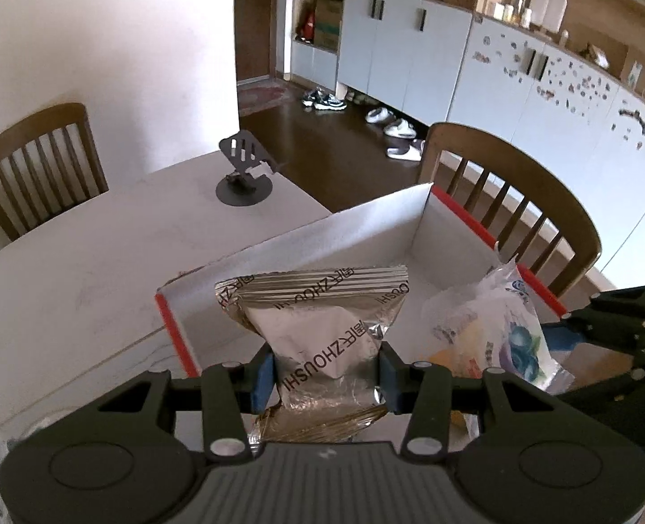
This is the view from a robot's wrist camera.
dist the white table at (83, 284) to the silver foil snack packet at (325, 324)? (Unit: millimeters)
374mm
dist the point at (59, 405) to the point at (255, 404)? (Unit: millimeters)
304mm
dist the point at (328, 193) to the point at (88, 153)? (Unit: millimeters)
1119mm
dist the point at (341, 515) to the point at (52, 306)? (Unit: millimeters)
441mm
